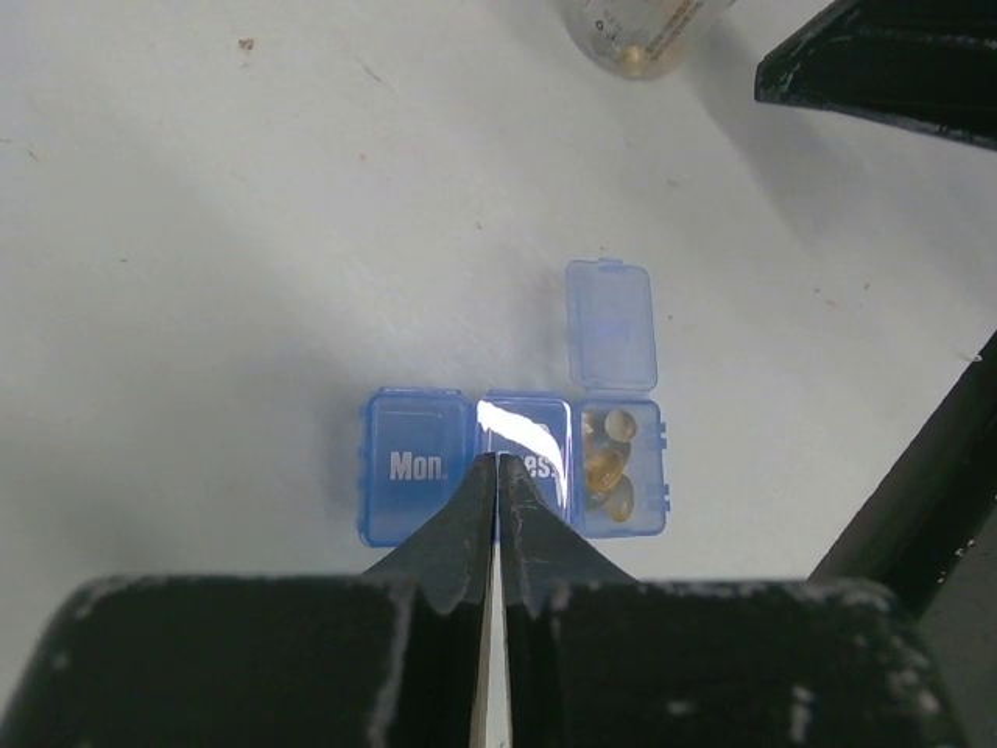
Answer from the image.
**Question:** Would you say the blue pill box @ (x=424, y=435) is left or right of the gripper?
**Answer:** left

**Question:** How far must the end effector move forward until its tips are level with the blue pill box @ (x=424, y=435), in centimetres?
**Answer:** 0.6cm

